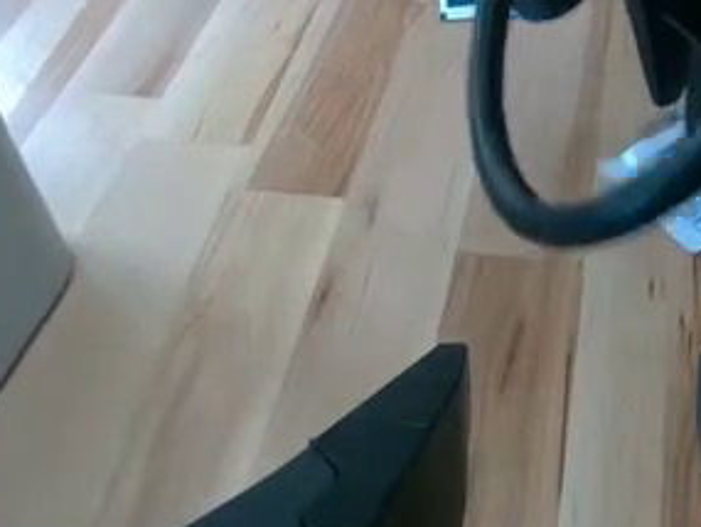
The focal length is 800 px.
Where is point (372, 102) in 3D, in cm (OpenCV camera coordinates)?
(1.0, -6.5, 32.5)

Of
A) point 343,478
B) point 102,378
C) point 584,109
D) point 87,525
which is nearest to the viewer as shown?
point 343,478

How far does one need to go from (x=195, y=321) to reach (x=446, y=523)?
19.8cm

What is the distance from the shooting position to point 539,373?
238 mm

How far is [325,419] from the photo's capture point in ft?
0.799

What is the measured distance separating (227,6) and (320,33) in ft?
0.165

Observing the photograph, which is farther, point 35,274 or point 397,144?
point 397,144

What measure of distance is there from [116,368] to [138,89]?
0.135 metres

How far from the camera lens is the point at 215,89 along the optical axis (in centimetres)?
34.6

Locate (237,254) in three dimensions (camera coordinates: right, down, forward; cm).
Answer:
(-3.7, -0.3, 28.9)

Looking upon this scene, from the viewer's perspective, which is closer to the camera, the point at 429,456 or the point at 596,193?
the point at 429,456

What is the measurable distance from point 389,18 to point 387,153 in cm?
8.5

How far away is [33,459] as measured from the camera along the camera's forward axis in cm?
25.6

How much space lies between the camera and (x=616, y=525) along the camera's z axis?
0.673 feet

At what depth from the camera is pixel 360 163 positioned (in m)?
0.306

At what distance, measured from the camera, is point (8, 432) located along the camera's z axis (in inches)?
10.37

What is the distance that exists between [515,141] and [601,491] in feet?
0.460

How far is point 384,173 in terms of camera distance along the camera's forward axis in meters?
0.300

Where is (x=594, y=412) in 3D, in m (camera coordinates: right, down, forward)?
(0.071, 0.044, 0.226)

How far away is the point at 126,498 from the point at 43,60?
0.216 meters

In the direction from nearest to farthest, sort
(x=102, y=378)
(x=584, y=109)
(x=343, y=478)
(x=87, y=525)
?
(x=343, y=478), (x=87, y=525), (x=102, y=378), (x=584, y=109)

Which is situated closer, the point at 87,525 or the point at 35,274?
the point at 87,525

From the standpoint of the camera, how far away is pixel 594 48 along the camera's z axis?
32.3cm
